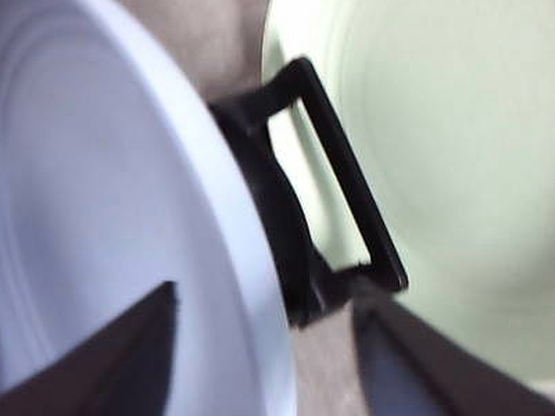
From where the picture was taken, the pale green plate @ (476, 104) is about 24.4 centimetres away.
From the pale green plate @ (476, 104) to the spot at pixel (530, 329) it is 8.6 centimetres.
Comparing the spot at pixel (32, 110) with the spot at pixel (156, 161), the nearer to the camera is the spot at pixel (156, 161).
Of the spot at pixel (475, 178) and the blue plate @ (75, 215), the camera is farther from the spot at pixel (475, 178).
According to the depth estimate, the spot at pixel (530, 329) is 23.4 centimetres from the camera.
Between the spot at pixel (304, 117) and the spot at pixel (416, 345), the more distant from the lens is the spot at pixel (304, 117).
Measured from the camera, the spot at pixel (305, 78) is 26.2 centimetres away.
